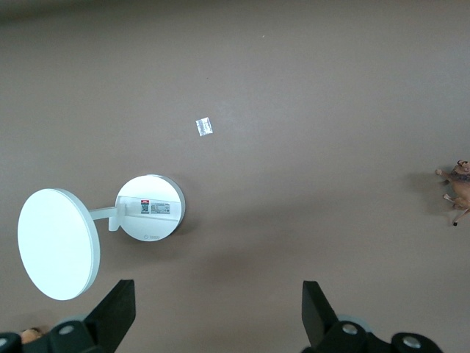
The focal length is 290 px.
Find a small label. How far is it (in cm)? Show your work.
Position in the image: (162, 209)
Endpoints: (151, 208), (170, 208)
Apparent size = 170 - 151 = 19 px
Actual size ≈ 3.2 cm
Distance from the camera = focal length × actual size / apparent size = 290 × 3.2 / 19 = 48.8 cm
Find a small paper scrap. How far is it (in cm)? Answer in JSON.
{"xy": [204, 126], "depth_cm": 52.5}
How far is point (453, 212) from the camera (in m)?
0.54
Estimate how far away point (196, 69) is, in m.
0.52
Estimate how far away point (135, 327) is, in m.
0.55
